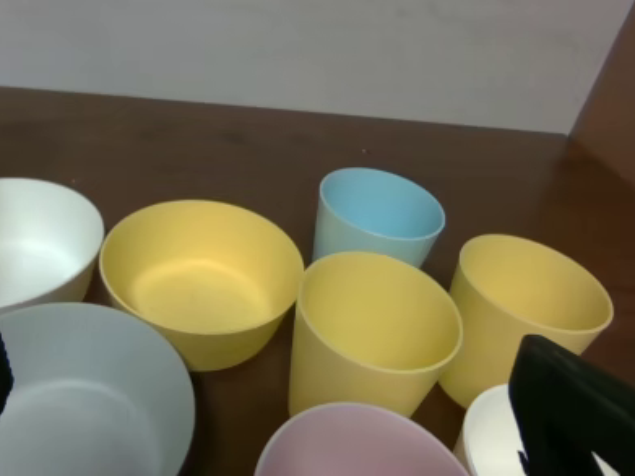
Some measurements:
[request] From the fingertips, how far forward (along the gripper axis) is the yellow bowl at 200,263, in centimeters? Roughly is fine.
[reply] 24 cm
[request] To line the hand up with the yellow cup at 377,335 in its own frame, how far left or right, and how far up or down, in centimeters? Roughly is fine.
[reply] Right by 7 cm, down by 12 cm
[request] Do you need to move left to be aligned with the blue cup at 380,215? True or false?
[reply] False
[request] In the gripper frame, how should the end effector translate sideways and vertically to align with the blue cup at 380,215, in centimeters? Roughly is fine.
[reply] Right by 8 cm, down by 10 cm
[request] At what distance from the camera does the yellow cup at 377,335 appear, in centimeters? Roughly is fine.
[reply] 28 cm
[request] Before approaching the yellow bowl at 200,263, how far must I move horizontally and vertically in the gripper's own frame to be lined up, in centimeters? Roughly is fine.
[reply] Left by 4 cm, down by 13 cm
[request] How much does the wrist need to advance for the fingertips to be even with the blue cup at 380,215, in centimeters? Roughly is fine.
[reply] 24 cm
